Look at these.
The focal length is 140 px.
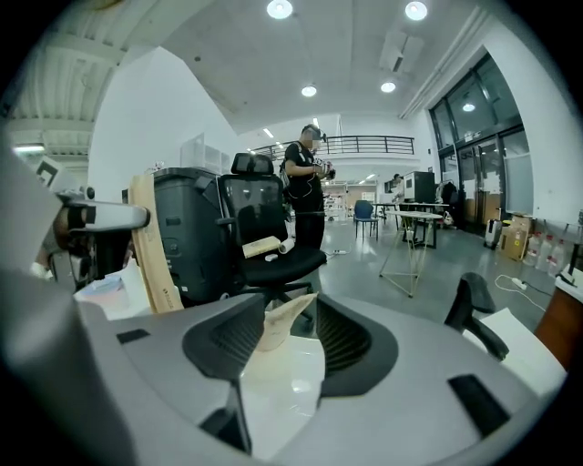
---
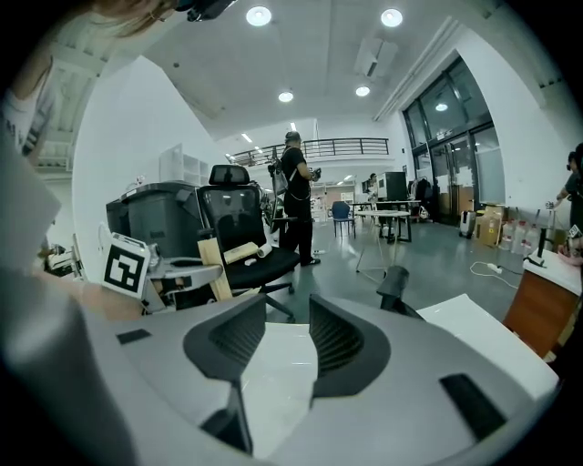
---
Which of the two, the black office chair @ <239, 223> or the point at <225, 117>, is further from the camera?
The point at <225, 117>
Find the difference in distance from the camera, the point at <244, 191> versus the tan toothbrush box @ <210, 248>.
Roughly 0.91 meters
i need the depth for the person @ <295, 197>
Roughly 1.37 meters
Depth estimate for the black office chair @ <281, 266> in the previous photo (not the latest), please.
Roughly 0.69 meters
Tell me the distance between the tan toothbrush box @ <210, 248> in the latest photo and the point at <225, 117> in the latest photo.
Roughly 7.18 meters
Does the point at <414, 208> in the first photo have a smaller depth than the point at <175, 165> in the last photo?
No
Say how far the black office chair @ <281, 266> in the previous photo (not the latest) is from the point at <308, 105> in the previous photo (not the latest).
Roughly 6.51 meters
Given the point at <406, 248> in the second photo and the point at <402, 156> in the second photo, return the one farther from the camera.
The point at <402, 156> in the second photo
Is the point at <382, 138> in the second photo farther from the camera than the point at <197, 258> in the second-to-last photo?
Yes
